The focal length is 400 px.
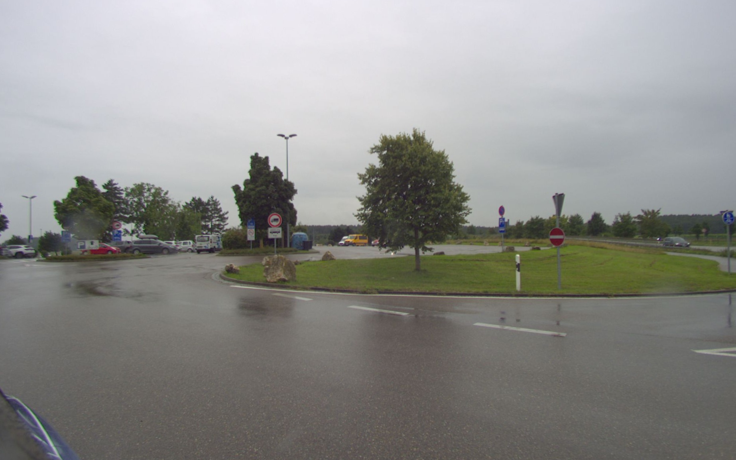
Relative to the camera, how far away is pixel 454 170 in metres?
16.3

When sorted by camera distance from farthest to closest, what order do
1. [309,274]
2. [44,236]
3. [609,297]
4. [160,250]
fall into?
[44,236], [160,250], [309,274], [609,297]

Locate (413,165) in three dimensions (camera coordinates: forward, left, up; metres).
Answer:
(14.68, -1.67, 2.30)

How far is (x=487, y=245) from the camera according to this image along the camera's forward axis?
64.9m

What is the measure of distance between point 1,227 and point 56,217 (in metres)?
19.7

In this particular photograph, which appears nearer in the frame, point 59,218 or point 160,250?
point 59,218

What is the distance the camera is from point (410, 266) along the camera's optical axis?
1811 cm

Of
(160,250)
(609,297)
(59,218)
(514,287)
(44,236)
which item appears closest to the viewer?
(609,297)

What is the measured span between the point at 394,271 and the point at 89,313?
37.7 feet

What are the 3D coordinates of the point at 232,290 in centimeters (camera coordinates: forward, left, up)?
(1192, 409, -177)

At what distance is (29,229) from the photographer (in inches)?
2162

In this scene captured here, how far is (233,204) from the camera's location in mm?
32048

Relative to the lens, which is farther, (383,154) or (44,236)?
(44,236)

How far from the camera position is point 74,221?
3023 cm

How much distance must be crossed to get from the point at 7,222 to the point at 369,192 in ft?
159

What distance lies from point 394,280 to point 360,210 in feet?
9.98

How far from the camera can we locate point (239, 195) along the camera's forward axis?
31.9 metres

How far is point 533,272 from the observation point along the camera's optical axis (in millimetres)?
17790

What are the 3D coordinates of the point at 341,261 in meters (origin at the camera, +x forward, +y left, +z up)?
(20.14, 1.37, -1.54)

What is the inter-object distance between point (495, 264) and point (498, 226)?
5.04 meters

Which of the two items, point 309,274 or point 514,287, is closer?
point 514,287

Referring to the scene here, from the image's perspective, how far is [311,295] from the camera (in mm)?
10870

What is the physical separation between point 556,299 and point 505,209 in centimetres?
1375
